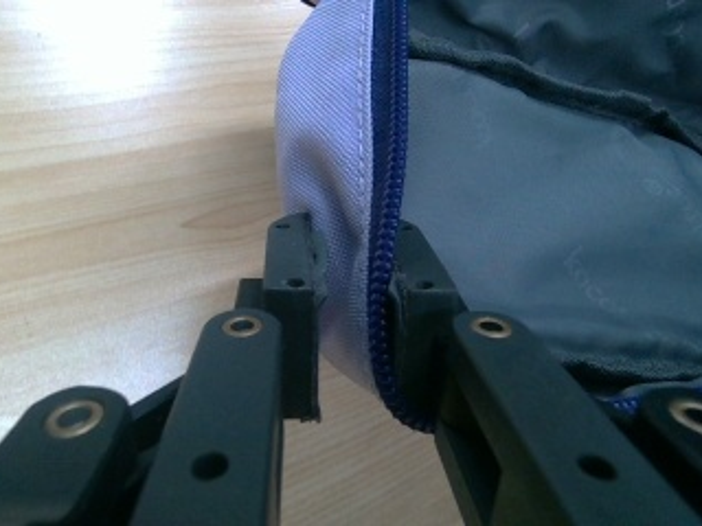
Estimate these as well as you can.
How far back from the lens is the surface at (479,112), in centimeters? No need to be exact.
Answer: 14 cm
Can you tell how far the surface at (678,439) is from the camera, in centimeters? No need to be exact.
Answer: 6 cm
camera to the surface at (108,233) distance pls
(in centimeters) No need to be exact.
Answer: 19 cm
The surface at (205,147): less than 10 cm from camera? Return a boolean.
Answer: false
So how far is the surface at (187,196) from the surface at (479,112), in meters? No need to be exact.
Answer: 0.14 m
